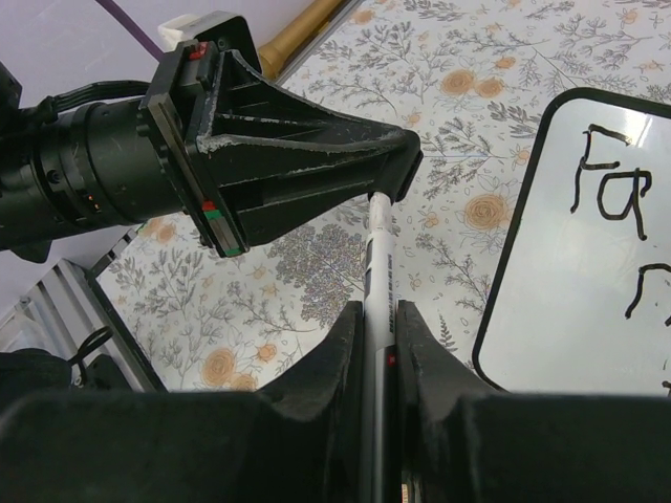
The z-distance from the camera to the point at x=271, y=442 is 4.3 cm.
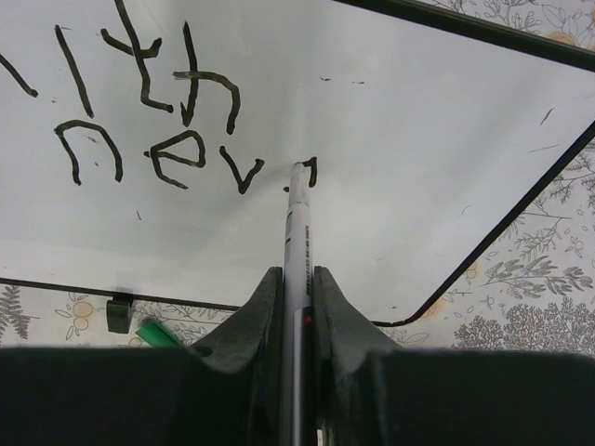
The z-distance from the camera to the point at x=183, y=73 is 15.1 cm.
